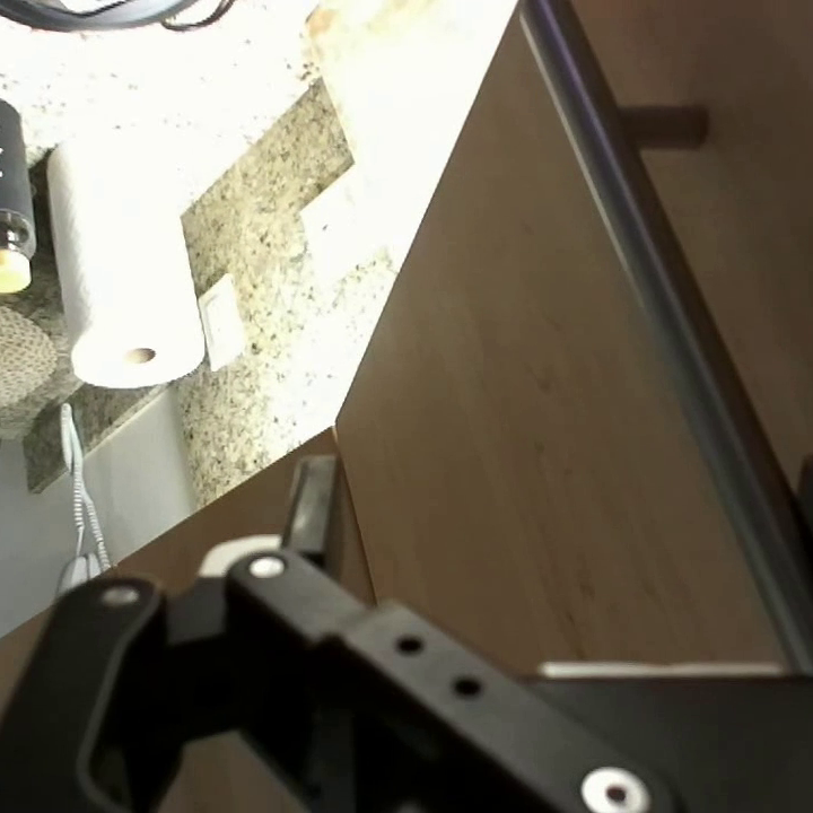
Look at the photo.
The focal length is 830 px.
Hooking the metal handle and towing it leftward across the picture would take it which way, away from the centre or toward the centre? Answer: toward the centre
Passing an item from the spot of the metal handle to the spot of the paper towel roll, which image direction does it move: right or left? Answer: left
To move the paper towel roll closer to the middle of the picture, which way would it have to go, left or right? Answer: right
